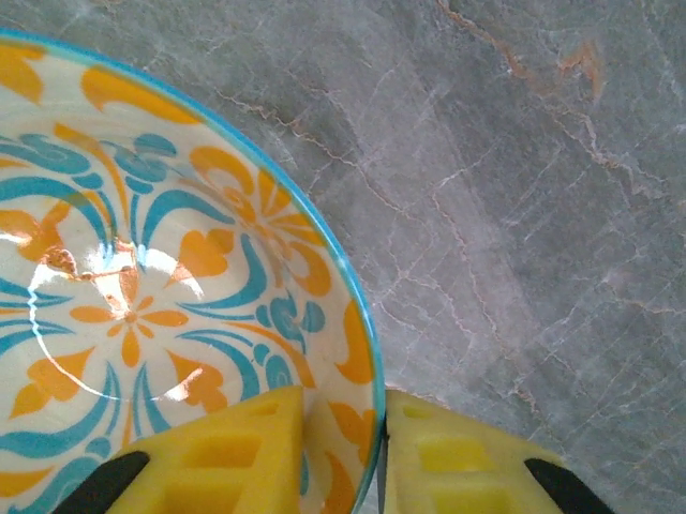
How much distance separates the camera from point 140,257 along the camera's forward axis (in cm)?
11.9

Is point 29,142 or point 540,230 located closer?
point 29,142

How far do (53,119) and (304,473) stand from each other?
90 mm

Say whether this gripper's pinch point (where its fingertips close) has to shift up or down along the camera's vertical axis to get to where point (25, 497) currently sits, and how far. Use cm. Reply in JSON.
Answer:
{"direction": "down", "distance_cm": 3.1}

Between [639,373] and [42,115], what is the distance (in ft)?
0.76

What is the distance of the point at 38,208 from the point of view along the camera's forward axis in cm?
11.1

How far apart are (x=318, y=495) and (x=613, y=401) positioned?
165mm

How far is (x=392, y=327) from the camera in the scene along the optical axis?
0.16 metres

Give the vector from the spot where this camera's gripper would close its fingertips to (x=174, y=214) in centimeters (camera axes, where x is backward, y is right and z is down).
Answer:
(-1.9, -4.5, -4.6)

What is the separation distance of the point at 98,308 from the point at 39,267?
1.9 centimetres

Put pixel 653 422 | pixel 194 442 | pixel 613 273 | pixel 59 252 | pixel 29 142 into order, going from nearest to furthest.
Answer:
pixel 194 442 → pixel 29 142 → pixel 59 252 → pixel 613 273 → pixel 653 422

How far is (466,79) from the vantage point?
5.19 inches

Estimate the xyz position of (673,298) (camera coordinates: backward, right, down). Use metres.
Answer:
(-0.172, 0.139, 0.017)

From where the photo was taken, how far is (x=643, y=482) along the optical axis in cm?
20.9

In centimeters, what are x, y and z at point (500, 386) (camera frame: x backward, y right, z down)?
(-17.6, 6.8, 5.4)

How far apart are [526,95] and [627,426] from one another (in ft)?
0.53

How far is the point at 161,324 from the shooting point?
12.4cm

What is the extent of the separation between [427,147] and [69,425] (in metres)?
0.14

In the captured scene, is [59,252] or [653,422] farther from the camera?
[653,422]

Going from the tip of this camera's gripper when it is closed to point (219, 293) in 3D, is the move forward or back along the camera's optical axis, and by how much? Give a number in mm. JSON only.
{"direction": "forward", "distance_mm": 27}

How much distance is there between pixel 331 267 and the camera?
0.244 feet

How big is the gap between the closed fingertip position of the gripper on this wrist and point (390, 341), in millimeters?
70

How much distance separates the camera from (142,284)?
12.2 cm

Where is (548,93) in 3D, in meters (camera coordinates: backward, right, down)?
(-0.137, 0.069, -0.054)

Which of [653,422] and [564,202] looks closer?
[564,202]

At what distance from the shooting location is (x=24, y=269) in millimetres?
117

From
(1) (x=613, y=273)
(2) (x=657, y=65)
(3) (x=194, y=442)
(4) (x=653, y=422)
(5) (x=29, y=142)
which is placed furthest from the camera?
(4) (x=653, y=422)
